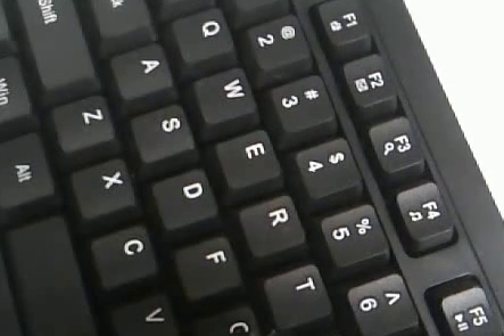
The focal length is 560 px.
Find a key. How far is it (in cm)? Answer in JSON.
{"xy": [66, 78], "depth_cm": 15.2}
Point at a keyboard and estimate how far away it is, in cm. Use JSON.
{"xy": [165, 177], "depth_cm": 14.8}
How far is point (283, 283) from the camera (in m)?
0.139
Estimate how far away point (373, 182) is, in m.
0.148
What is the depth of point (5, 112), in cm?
15.1
